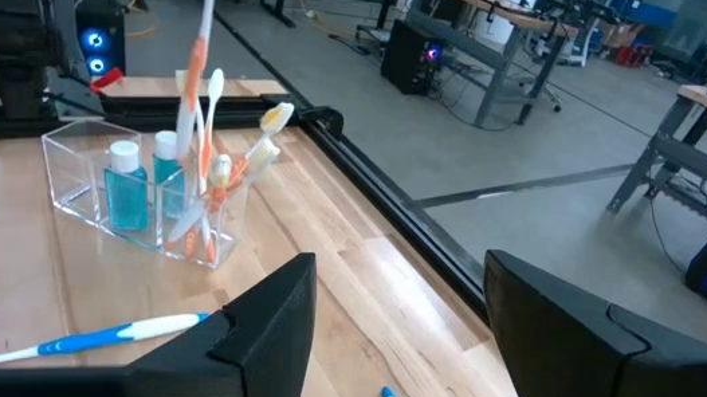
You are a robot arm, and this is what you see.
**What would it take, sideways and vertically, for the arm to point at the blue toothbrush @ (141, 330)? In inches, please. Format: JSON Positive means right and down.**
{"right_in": -7.4, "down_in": 6.3}

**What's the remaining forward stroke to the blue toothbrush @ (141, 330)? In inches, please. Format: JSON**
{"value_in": 7.3}

